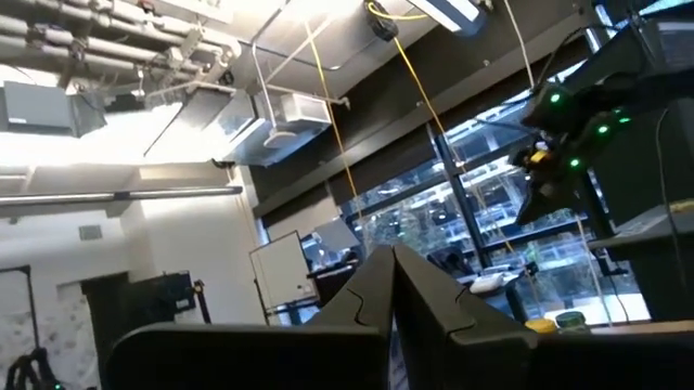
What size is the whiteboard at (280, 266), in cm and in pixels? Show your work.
Actual span ≈ 77.2 cm
Opposite edges: (273, 241), (290, 301)
Span in the image = sqrt((290 - 273)^2 + (301 - 241)^2) = 62 px
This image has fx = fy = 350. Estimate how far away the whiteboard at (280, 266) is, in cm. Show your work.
Depth = focal length * actual span / span in the image = 350 * 77.2 / 62 = 435.8 cm
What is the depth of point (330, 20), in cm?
286.4
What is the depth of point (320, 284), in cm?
266.3
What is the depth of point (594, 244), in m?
1.00
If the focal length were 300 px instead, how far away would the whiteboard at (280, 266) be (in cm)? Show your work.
Depth = focal length * actual span / span in the image = 300 * 77.2 / 62 = 373.5 cm
